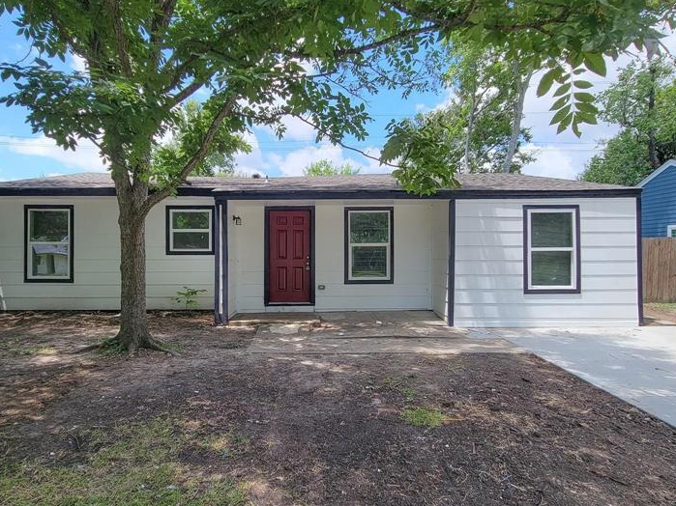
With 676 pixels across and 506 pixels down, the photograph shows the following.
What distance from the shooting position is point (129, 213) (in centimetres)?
518

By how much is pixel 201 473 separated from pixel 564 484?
214 centimetres

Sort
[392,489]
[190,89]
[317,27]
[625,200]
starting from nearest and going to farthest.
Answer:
[392,489], [317,27], [190,89], [625,200]

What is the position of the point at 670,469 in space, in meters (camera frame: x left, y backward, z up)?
(-2.06, -2.67, -1.36)

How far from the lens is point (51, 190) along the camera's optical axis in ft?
25.7

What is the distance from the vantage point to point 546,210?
24.0 ft

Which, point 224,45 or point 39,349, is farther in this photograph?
point 39,349

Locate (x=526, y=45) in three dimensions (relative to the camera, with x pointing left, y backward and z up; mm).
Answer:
(-1229, -2874, 1360)

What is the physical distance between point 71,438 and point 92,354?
2.50 meters

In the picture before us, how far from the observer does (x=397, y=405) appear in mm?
3610

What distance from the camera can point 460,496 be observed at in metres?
2.32

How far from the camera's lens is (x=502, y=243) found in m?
7.25

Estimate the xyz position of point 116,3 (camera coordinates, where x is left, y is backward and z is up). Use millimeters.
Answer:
(2274, -4229, 2543)

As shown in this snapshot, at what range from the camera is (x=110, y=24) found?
4.45 meters

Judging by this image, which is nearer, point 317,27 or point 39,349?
point 317,27

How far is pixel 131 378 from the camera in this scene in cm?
420

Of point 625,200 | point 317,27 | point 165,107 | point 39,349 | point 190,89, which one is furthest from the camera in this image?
point 625,200

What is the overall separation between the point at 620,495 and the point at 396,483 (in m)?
1.23

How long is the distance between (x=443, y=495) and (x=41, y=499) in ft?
7.16

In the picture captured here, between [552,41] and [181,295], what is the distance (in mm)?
7744

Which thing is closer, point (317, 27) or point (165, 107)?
point (317, 27)

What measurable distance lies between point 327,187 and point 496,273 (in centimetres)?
325

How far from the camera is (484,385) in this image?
414 cm
